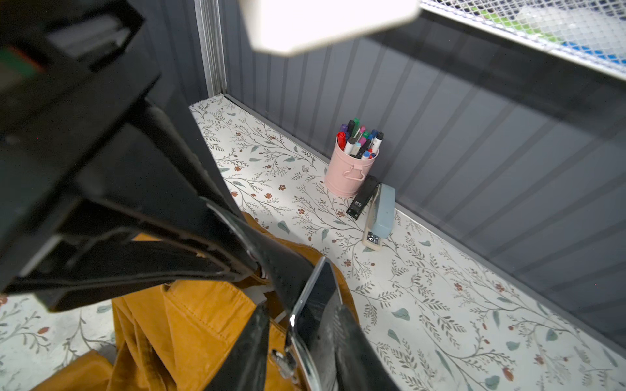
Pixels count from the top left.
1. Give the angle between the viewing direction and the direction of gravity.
about 42 deg
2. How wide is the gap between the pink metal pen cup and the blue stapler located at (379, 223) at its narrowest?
about 3.8cm
